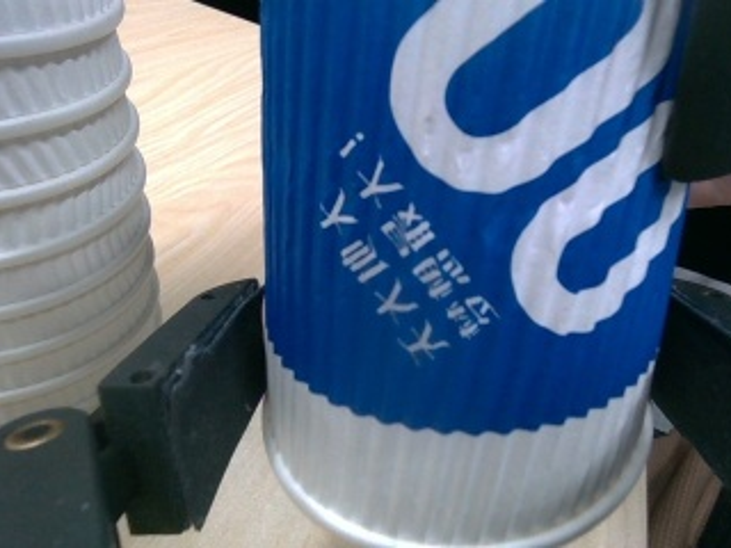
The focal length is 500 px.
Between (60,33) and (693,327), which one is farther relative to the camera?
(60,33)

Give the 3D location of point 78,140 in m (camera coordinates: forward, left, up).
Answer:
(0.113, 0.063, 0.029)

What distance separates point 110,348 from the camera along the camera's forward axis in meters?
0.152

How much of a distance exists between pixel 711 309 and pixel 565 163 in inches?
1.86

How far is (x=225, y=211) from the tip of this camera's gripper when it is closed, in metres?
0.190

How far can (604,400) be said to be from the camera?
64 mm

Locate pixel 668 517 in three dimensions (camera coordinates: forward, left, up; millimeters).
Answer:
(230, -149, -120)

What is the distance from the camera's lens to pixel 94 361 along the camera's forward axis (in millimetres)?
149

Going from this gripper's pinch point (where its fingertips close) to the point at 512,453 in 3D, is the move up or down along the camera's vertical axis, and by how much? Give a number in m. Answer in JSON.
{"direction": "down", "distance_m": 0.018}

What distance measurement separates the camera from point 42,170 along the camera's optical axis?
0.358 feet

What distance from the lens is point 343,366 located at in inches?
2.75

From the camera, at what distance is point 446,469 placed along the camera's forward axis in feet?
0.228

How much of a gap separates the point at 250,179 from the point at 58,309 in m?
0.181

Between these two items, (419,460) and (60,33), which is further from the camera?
(60,33)

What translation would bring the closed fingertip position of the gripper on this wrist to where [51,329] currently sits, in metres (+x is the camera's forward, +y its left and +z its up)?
(0.021, 0.100, -0.008)

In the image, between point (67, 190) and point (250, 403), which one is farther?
point (67, 190)

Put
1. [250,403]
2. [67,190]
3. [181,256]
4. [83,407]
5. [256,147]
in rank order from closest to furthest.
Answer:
[250,403] < [67,190] < [83,407] < [181,256] < [256,147]

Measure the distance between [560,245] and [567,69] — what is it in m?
0.016

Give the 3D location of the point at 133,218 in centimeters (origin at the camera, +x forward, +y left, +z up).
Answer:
(14.4, 6.5, 1.6)

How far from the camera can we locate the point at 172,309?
0.213m

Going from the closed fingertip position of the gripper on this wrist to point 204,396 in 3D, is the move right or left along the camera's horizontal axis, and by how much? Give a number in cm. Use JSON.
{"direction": "left", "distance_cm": 4.3}

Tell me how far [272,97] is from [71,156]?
70 millimetres

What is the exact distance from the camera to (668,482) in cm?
24.7

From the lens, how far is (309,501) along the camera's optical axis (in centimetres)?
7.4

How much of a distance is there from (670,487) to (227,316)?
0.861 feet

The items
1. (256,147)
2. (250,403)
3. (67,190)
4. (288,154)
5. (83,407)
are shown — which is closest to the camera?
(288,154)

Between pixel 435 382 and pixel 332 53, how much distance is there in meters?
0.042
